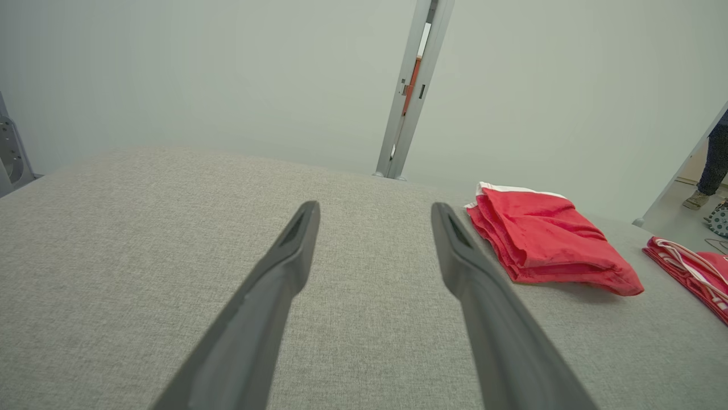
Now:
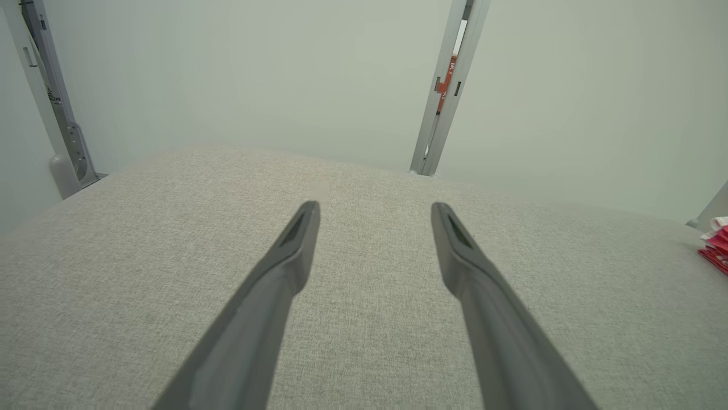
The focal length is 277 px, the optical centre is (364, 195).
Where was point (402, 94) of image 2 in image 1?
[367, 95]
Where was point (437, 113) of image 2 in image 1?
[402, 114]
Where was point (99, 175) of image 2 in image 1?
[36, 176]
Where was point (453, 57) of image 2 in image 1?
[417, 59]
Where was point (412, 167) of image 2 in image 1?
[378, 169]
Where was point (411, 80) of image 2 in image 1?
[376, 81]
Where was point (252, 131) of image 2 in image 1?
[210, 129]
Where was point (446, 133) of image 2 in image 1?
[410, 135]
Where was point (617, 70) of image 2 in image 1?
[570, 77]
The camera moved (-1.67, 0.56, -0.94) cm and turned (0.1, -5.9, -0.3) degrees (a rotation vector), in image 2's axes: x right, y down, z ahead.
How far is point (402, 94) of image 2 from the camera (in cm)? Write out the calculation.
In image 1: (367, 95)
Lens distortion: small
Without the rotation = (367, 95) rotated by (-0.1, 5.9, 0.3) degrees = (396, 95)
Parallax in x = 396 - 402 = -6 px, too small to triangulate
Depth by eye ≈ 71.4 cm
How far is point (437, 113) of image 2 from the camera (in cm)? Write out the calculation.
In image 1: (402, 114)
Lens distortion: small
Without the rotation = (402, 114) rotated by (-0.1, 5.9, 0.3) degrees = (432, 113)
Parallax in x = 432 - 437 = -5 px, too small to triangulate
Depth by eye ≈ 74.0 cm
